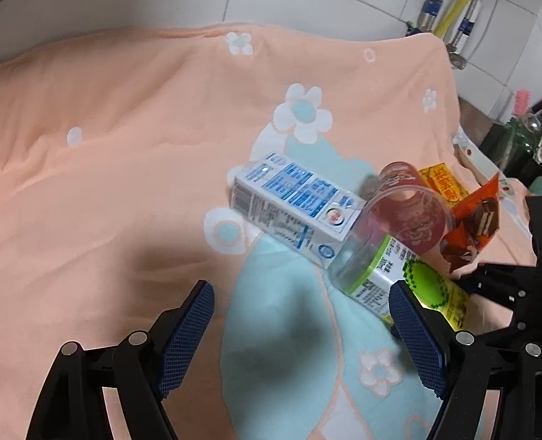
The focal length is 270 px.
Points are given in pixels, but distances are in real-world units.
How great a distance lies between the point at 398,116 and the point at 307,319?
0.380 metres

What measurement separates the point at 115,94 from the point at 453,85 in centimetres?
58.2

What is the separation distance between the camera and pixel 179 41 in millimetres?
241

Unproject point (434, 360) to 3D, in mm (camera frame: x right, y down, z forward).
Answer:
(50, 45, 63)

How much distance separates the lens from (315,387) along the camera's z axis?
15.8 cm

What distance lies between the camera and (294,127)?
36.8 centimetres

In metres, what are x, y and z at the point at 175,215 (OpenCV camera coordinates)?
(-0.088, -0.004, 0.234)

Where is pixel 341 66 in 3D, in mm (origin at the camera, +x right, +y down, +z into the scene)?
(105, -242, 357)

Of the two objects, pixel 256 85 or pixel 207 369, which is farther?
pixel 256 85

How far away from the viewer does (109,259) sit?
188 mm

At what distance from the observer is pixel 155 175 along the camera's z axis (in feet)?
0.843

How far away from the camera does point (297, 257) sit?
232mm

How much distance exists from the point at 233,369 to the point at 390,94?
45.3 centimetres

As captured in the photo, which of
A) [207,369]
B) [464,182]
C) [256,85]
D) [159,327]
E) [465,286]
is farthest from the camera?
[464,182]

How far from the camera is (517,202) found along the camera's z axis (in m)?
0.429

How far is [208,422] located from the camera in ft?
0.421

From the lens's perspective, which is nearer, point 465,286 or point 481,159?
point 465,286

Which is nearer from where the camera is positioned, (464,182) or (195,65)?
(195,65)

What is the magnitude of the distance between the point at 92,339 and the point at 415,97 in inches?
21.54

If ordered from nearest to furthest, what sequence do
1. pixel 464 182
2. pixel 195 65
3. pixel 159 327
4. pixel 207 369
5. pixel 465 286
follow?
pixel 159 327 < pixel 207 369 < pixel 465 286 < pixel 195 65 < pixel 464 182

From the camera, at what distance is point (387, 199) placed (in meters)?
0.220

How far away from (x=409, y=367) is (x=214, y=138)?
1.049 feet

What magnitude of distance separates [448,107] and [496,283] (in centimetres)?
42.9
